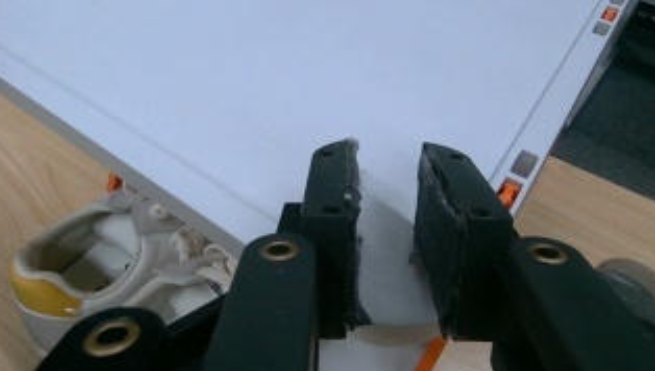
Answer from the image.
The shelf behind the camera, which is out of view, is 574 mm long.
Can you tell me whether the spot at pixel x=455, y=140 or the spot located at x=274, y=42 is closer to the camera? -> the spot at pixel x=455, y=140
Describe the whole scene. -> A black two-fingered gripper reaches over a large, flat white surface with small orange and grey pieces along its edge. An off-white shoe with a yellow heel sits on a light wood-look surface to the left. Part of a dark area shows at the upper right.
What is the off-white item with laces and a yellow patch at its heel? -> It is a shoe.
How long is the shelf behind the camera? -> 574 mm
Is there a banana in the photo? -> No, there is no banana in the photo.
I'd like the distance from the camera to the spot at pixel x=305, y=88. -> 0.144m
